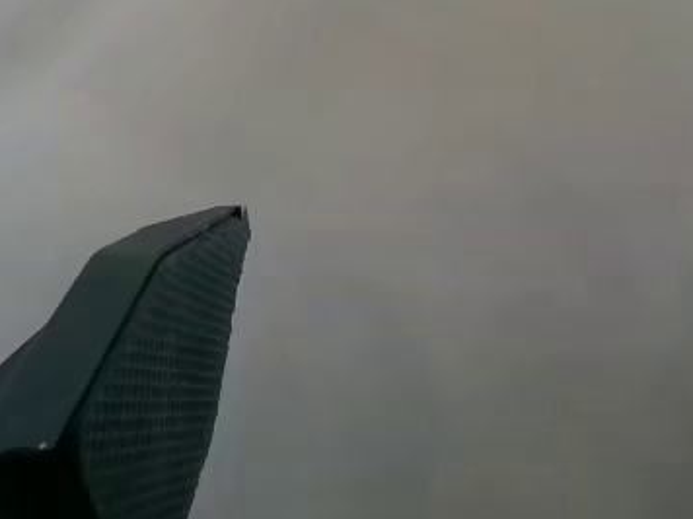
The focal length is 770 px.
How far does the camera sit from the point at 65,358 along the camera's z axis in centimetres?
6.7

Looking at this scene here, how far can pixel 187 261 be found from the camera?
0.274 ft

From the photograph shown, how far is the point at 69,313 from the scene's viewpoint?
71 millimetres

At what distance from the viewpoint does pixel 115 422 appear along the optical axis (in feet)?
0.223

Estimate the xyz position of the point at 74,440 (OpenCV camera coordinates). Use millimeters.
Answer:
(-20, 14, 62)

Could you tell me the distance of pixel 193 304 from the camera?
0.279ft

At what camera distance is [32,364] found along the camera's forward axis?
66 mm

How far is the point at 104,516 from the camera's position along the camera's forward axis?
0.219ft

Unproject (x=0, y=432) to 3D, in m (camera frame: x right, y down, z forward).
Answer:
(-0.025, 0.013, 0.061)

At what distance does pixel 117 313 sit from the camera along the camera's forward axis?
71mm

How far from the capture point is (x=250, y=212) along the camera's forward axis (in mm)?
99
